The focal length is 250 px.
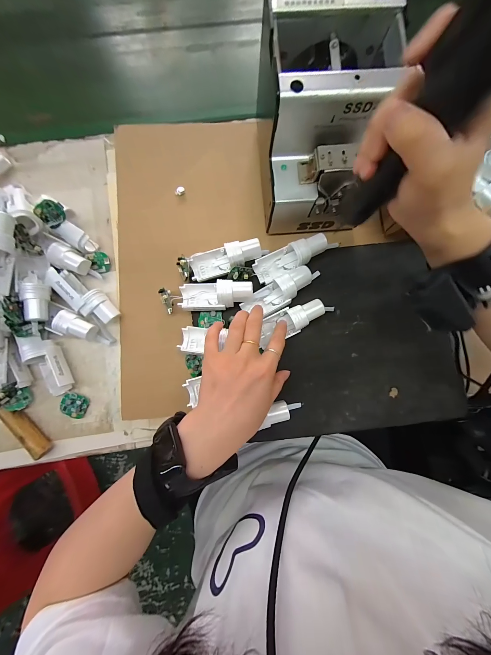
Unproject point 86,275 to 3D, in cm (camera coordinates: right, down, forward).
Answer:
(-21.2, -6.9, 33.4)

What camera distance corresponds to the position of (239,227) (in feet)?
1.246

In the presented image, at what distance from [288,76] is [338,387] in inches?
12.84

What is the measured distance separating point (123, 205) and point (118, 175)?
0.147 feet

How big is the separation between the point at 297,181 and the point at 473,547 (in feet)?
1.132

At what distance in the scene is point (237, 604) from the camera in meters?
0.178

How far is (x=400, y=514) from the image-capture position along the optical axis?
0.207 meters

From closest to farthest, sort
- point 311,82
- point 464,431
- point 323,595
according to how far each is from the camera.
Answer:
point 323,595 → point 311,82 → point 464,431

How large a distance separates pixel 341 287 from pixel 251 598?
0.317m

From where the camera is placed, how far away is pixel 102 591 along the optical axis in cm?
22.2

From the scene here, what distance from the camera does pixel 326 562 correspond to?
0.633ft

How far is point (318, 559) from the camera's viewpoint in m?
0.195

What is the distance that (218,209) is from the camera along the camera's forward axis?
371 millimetres

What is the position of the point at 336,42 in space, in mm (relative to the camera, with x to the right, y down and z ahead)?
(85, -267, 235)

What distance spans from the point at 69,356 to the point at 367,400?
0.397m

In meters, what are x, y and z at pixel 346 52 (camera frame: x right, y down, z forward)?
(0.105, -0.287, 0.260)

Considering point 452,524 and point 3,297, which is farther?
point 3,297

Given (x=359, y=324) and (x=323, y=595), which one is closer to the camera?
(x=323, y=595)

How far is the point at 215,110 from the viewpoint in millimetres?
454

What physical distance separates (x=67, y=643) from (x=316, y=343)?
1.118 feet

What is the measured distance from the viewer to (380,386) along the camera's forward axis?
1.070ft

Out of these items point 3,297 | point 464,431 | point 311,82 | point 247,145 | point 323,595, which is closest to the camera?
point 323,595

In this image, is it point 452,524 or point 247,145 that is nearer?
point 452,524
